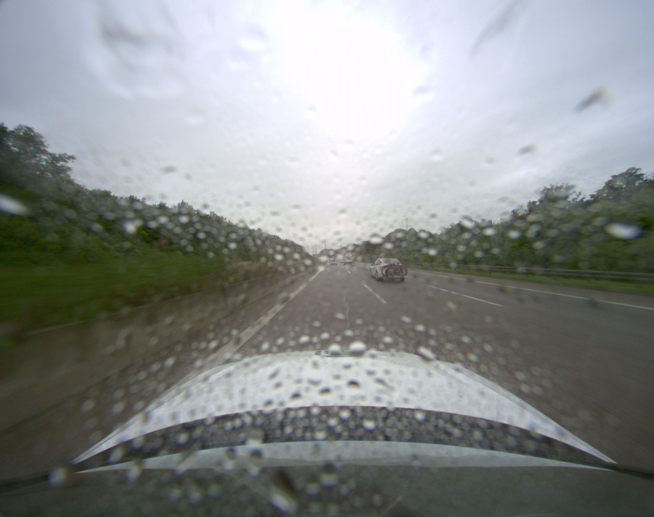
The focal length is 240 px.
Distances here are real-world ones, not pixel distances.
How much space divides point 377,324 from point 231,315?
4.00m

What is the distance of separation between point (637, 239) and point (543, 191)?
222 ft

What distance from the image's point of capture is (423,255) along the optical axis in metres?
48.2

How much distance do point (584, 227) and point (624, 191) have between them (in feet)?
166

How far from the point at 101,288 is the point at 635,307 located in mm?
13183

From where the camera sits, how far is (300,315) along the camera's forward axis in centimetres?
680

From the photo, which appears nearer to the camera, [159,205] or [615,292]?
[615,292]

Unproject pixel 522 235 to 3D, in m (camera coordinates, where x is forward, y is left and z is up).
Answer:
(21.73, -16.99, 1.89)

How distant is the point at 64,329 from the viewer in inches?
113

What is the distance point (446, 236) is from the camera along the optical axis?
158 feet

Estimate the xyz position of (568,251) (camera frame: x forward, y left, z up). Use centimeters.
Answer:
(1779, -1718, 41)

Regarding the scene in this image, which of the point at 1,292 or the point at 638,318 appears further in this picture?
the point at 638,318

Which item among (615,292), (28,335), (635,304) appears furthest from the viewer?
(615,292)

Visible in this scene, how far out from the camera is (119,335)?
3538 mm

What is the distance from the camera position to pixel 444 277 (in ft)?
67.1

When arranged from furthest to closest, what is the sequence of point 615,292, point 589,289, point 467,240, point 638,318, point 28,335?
1. point 467,240
2. point 589,289
3. point 615,292
4. point 638,318
5. point 28,335

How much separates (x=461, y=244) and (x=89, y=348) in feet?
158

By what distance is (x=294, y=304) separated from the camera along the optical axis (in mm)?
8484

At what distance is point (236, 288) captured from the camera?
7736mm

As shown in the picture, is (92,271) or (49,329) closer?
(49,329)

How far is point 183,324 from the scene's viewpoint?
16.3 feet

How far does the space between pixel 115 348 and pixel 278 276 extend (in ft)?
32.3

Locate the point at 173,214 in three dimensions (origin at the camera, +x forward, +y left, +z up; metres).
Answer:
(71.42, 46.20, 12.20)
